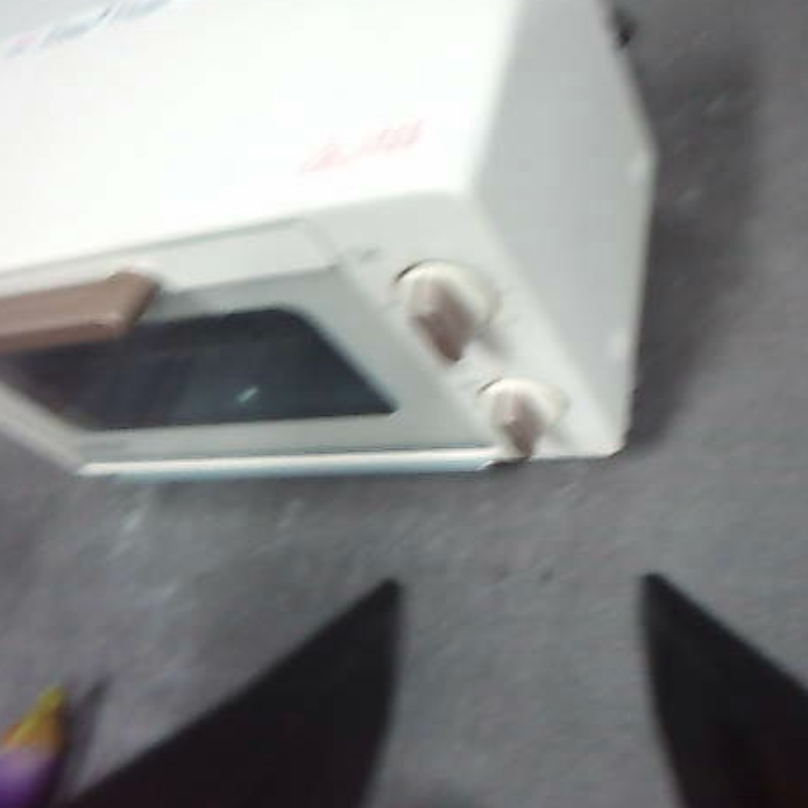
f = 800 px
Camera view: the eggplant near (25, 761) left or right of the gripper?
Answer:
left
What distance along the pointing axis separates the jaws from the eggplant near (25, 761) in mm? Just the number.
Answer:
218
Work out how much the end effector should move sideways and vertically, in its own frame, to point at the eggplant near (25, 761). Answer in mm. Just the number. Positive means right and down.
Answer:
-256, 248
